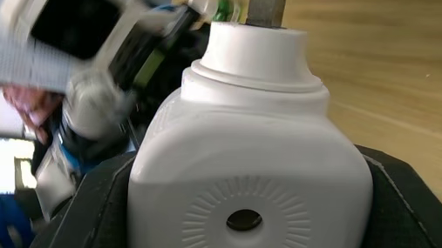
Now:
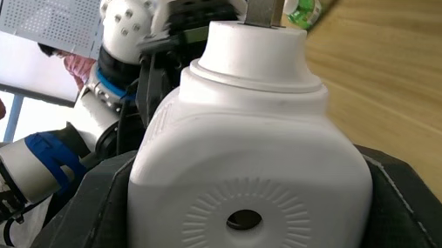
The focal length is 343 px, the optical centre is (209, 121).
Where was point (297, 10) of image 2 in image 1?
[218, 11]
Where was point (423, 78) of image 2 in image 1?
[331, 63]
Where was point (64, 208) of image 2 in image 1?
on the gripper
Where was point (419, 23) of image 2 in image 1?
[323, 15]
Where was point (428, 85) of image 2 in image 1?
[336, 69]
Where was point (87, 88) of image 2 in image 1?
moved
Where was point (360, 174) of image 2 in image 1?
on the gripper
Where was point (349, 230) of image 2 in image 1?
on the gripper
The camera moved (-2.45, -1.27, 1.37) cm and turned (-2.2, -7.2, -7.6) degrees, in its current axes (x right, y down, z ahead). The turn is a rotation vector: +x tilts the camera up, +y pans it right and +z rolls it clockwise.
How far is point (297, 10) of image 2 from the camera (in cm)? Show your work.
Same point in image 1: (218, 11)
Lens distortion: small
With the camera's turn undone = (218, 11) rotated by (2.2, 7.2, 7.6) degrees = (278, 0)
Disparity in x = 278 − 297 = -19 px
Pixels from centre = 278 − 209 = 69 px
Depth = (focal length × move right − pixels from centre × move ahead) / disparity = (343 × (-2.45) − 69 × 1.37) / (-19) = (-840.35 − 94.53) / (-19) = -934.88 / (-19) = 49.2 cm
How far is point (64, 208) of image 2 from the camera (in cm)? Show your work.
Same point in image 1: it moves with the camera, so can't triangulate
Depth ≈ 6.9 cm
